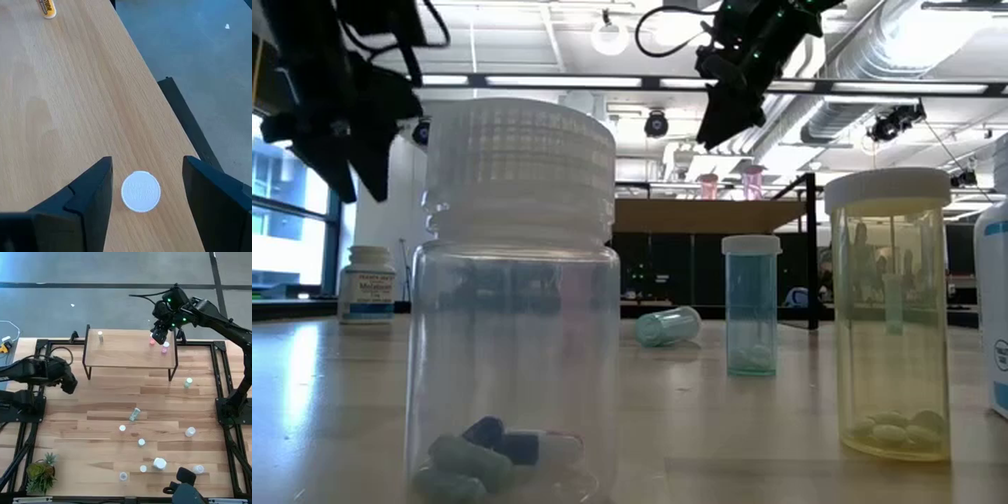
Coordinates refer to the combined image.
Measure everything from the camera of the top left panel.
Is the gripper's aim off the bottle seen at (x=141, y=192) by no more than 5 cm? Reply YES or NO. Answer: YES.
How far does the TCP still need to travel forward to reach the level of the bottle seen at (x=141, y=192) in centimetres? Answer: 2.8
